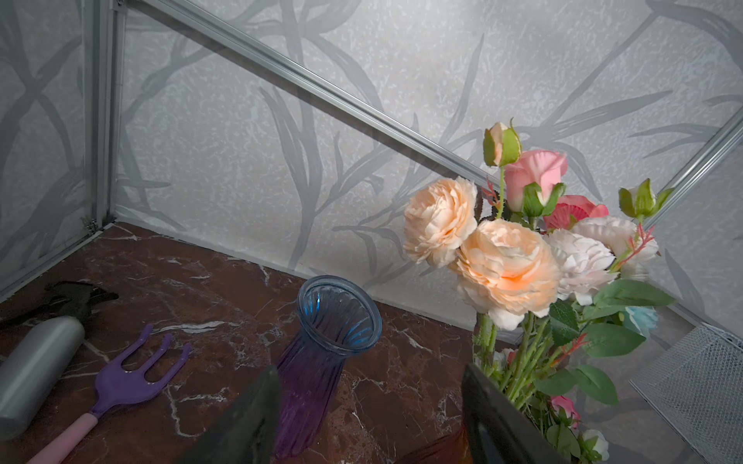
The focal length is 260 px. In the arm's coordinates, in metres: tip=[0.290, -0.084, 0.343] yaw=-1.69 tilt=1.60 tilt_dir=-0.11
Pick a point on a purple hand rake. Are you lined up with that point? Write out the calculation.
Purple hand rake: at (133, 374)
Where the gripper would land if lowered vertically: below the image
Error right in the image ≈ -0.173 m
Error up in the image ≈ 0.168 m
Image right, in the arm's axes = (cos(yaw), sin(yaw)) = (cos(-1.69), sin(-1.69)) = (-0.119, -0.993)
Image up, in the arm's axes = (-sin(yaw), cos(yaw)) = (0.993, -0.119)
Move = error right · image right + error up · image up = -0.173 · (-0.119, -0.993) + 0.168 · (0.993, -0.119) = (0.187, 0.152) m
Target = tip + move = (0.290, -0.084) + (0.187, 0.152) = (0.477, 0.068) m
Distance to move = √(0.187² + 0.152²) = 0.241 m
Lined up (within 0.02 m)? 0.241 ≥ 0.02, so no
